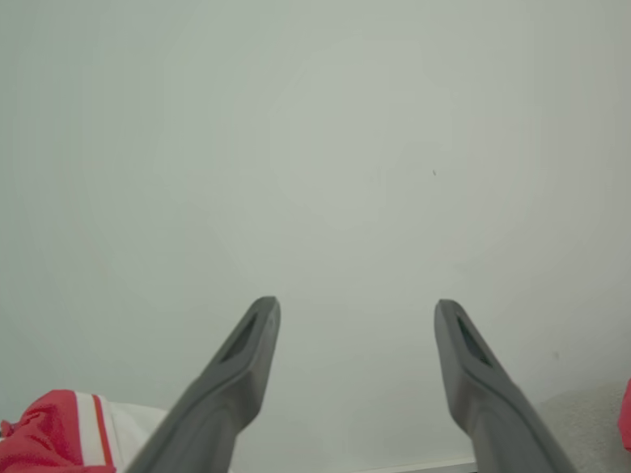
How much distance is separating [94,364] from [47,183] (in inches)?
13.47

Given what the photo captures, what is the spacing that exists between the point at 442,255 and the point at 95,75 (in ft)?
2.00

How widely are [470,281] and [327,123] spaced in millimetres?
334

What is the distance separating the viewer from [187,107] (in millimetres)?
660

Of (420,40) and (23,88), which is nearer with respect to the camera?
(420,40)

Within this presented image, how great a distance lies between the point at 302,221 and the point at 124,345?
425mm

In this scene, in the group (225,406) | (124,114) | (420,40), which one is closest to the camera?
(225,406)

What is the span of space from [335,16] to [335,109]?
0.12 meters

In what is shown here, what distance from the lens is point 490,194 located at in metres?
0.59

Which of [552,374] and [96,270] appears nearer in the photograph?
[552,374]

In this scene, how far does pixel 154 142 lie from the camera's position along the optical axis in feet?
2.23

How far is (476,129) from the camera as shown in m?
0.58

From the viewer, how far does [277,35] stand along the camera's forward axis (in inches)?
24.09

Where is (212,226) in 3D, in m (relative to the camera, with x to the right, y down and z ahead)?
(-0.171, -0.015, 0.689)

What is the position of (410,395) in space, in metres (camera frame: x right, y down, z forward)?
(0.168, 0.285, 0.672)

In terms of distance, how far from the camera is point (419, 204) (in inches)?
24.07

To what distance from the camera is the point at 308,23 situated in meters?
0.60

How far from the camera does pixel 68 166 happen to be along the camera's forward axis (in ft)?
2.36

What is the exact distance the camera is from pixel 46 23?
676 millimetres

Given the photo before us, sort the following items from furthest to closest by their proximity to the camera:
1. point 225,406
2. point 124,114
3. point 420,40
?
point 124,114
point 420,40
point 225,406

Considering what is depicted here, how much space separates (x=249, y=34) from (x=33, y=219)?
498 mm

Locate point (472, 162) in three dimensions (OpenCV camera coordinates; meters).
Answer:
(0.234, -0.112, 0.584)

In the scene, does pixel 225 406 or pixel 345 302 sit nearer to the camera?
pixel 225 406
